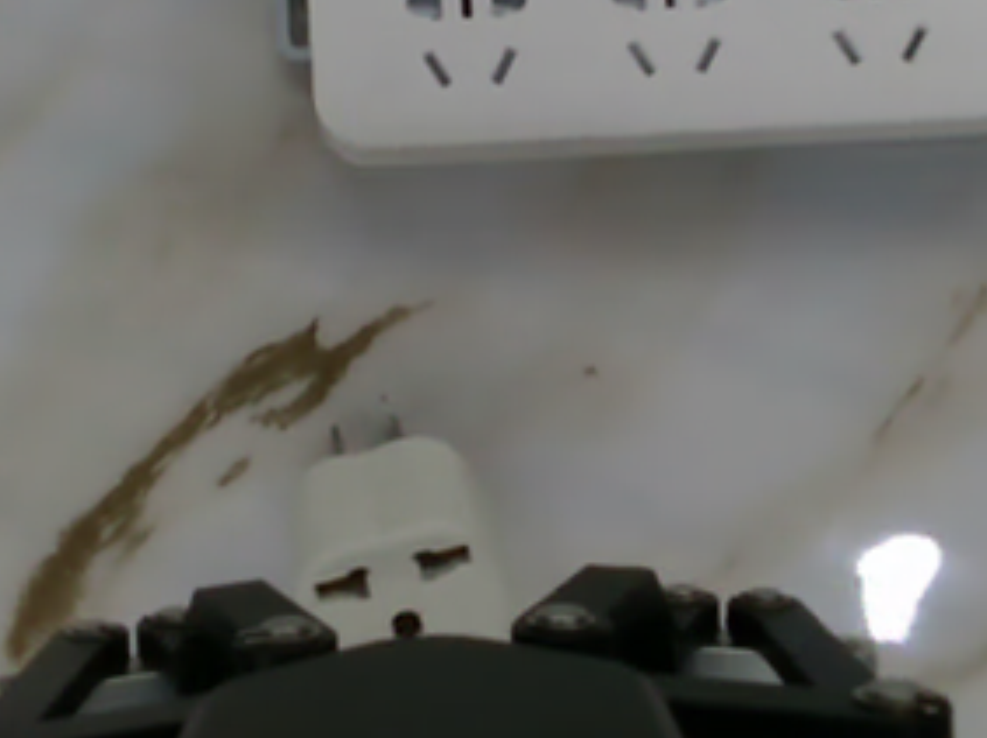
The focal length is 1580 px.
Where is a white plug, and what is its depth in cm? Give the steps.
Position in the image: (400, 557)
Edge pixels: (302, 545), (488, 536)
Size in pixels = sqrt((488 - 302)^2 + (545 - 536)^2) = 186 px
Real size: about 3.5 cm
Distance from the camera = focal length * real size / size in pixels = 1580 * 3.5 / 186 = 29.7 cm
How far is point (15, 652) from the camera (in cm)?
33.3
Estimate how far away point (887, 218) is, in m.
0.35
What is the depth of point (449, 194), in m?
0.35
